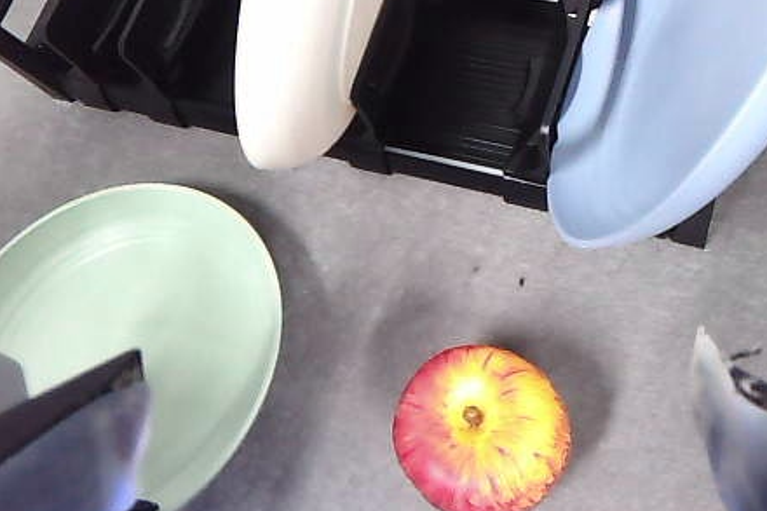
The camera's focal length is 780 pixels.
distance gripper fingertips→the green plate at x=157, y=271? Reply in plain English. 34 cm from the fingertips.
How far do I shift left or right to line up with the apple? Reply in plain English. It's 2 cm to the right.
For the apple, give the up-or-down offset from the gripper's boresight in the wrist image. Reply in plain English. Moving 12 cm down aligns it.
Determine the axial distance between the fingertips and the apple. Reply in plain English. Roughly 15 cm.
